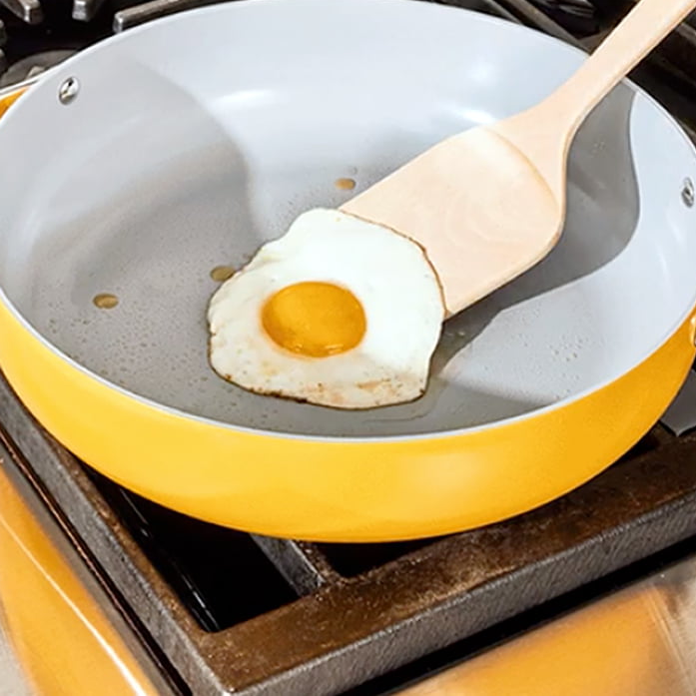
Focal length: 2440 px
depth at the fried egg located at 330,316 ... 90.1 cm
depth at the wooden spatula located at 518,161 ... 94.4 cm
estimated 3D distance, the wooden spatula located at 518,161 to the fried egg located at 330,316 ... 10.3 cm
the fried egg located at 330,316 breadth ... 8.7 cm
